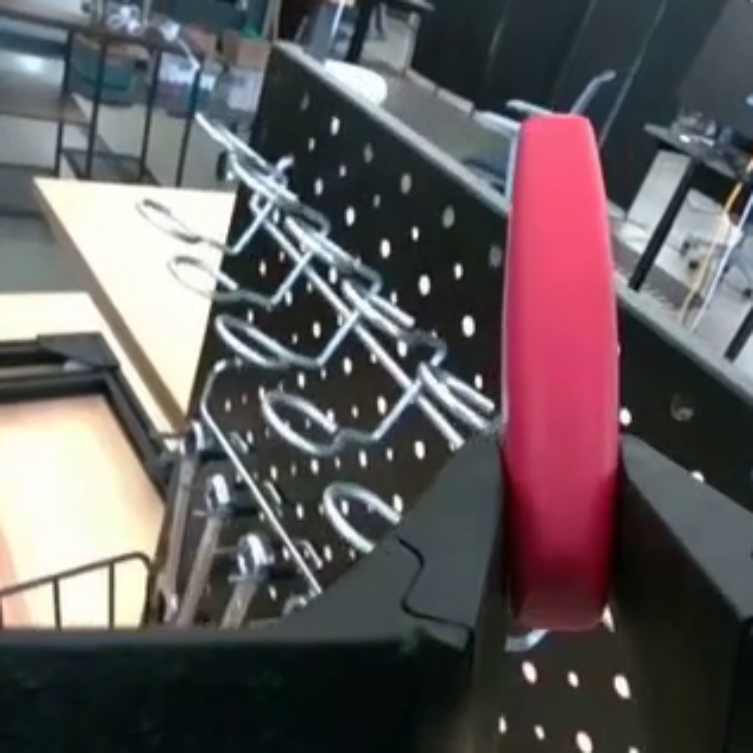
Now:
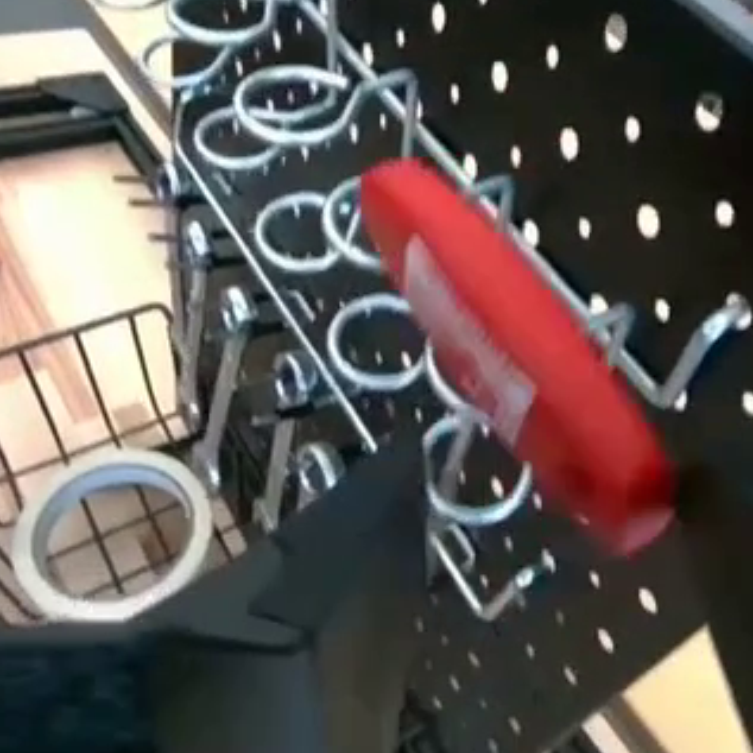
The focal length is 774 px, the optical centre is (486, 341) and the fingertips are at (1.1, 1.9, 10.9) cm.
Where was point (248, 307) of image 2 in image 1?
[265, 553]
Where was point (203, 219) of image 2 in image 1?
[225, 473]
